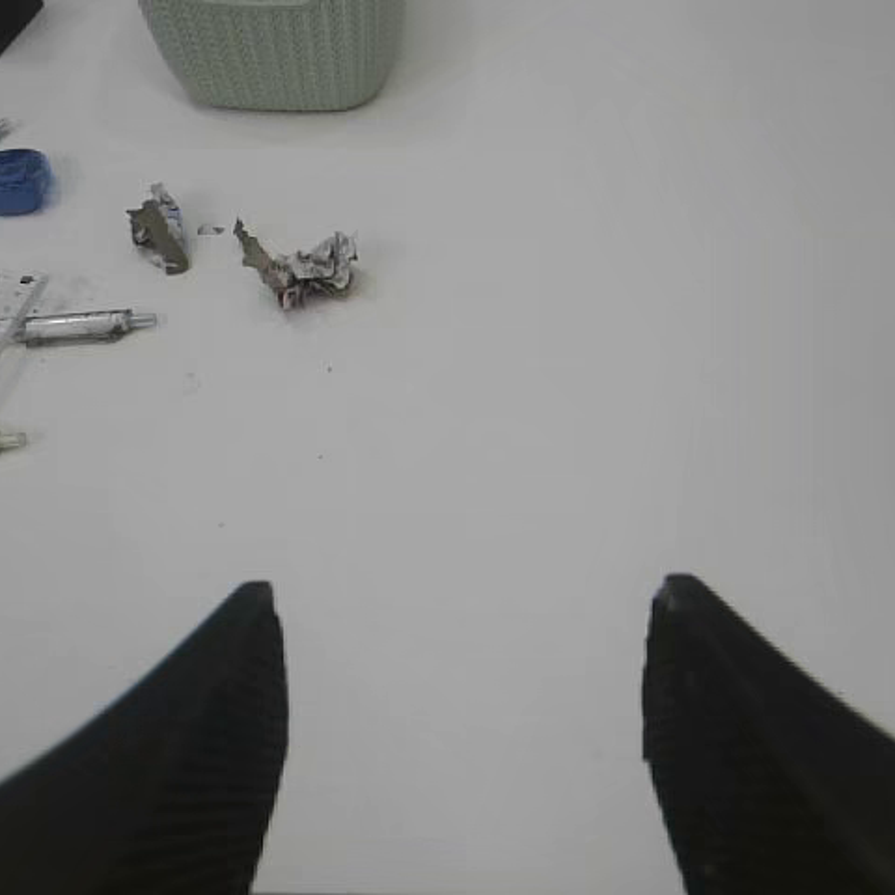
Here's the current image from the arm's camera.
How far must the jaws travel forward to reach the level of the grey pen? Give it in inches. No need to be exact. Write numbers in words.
thirteen inches
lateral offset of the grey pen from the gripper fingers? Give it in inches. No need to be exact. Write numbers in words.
left by seven inches
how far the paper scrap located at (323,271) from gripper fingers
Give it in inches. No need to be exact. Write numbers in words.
fourteen inches
